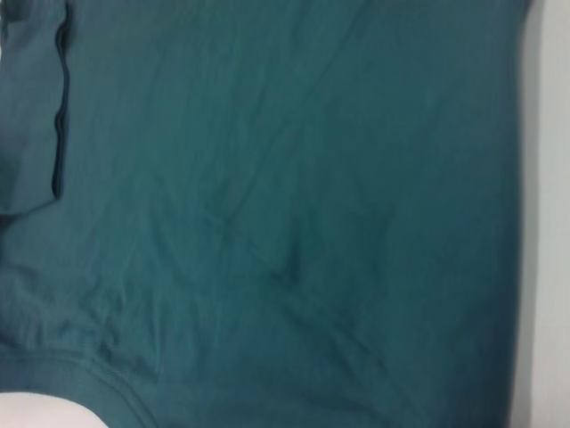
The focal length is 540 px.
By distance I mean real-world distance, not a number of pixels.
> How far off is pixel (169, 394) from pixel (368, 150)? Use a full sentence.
Measured point to point, pixel (368, 150) and pixel (169, 394) are 0.166 meters apart.
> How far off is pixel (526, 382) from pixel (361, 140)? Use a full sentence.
Measured point to point, pixel (361, 140) and pixel (526, 382) are 0.126 meters apart.
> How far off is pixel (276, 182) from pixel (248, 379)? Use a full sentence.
Measured point to point, pixel (248, 379) and pixel (276, 182) are 0.100 meters apart.
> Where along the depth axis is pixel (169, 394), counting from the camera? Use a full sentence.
Looking through the camera, pixel (169, 394) is about 0.290 meters away.
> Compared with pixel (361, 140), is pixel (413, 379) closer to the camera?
yes
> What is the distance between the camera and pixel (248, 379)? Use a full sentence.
Looking through the camera, pixel (248, 379) is about 0.262 meters away.
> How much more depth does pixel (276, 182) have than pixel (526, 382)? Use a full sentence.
Measured from the camera, pixel (276, 182) sits behind pixel (526, 382) by 0.087 meters.
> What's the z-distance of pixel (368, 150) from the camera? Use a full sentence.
The depth of pixel (368, 150) is 0.255 meters.
